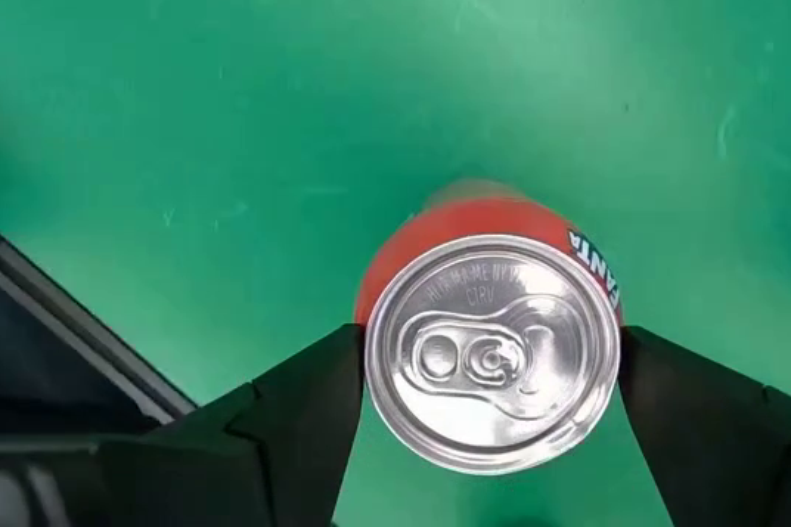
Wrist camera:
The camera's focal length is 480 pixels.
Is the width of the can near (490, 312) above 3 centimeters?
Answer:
yes
